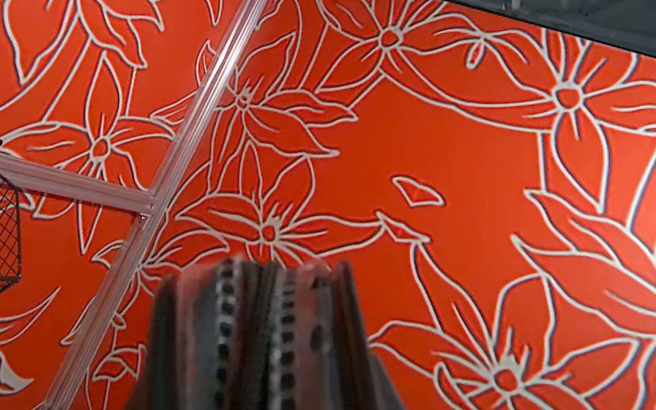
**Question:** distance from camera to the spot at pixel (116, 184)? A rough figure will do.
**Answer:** It's about 85 centimetres away.

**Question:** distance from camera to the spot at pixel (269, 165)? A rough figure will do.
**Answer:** It's about 91 centimetres away.

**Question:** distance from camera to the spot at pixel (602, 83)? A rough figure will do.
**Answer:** It's about 76 centimetres away.

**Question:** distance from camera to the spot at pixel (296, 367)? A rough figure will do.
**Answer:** It's about 8 centimetres away.

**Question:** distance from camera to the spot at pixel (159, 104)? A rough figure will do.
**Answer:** It's about 87 centimetres away.

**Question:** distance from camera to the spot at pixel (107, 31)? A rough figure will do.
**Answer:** It's about 70 centimetres away.

